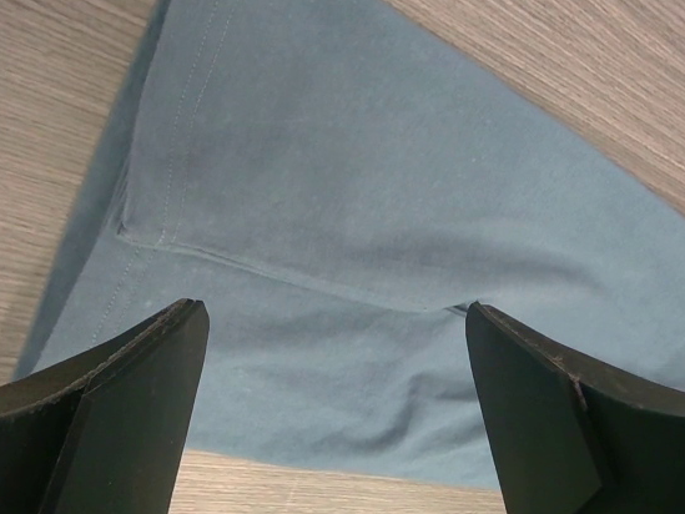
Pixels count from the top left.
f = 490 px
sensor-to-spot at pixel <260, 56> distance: 19.9 centimeters
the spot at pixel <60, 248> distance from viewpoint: 19.8 centimeters
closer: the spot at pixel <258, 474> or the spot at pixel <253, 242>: the spot at pixel <253, 242>
